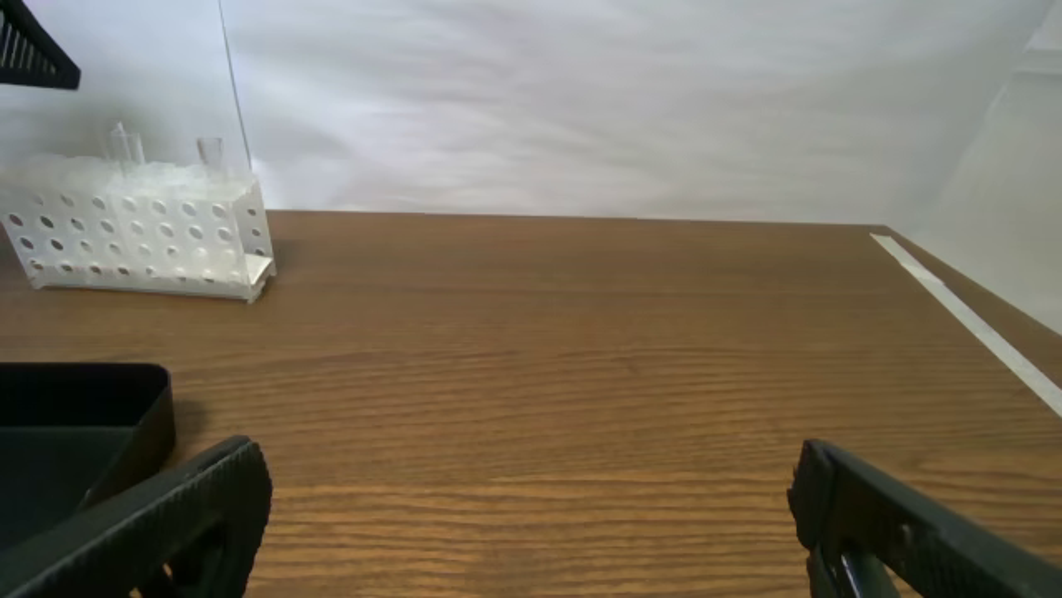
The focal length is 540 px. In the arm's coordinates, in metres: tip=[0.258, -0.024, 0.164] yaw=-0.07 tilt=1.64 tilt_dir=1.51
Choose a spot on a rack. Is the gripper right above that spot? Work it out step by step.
Rack: pixel (141, 225)
Spot straight below the gripper: below the image
Gap right in the image ≈ -0.311 m
Gap up in the image ≈ 0.293 m
Image right, in the arm's axes = (cos(yaw), sin(yaw)) = (cos(-0.07), sin(-0.07)) = (0.998, -0.070)
Image up, in the arm's axes = (-sin(yaw), cos(yaw)) = (0.070, 0.998)
Move = gap right * image right + gap up * image up = -0.311 * (0.998, -0.070) + 0.293 * (0.070, 0.998) = (-0.290, 0.314) m
Goal = tip + move = (0.258, -0.024) + (-0.290, 0.314) = (-0.032, 0.290) m
Distance to move = sqrt((-0.290)^2 + 0.314^2) = 0.427 m
Lined up (within 0.02 m)? 0.427 >= 0.02, so no
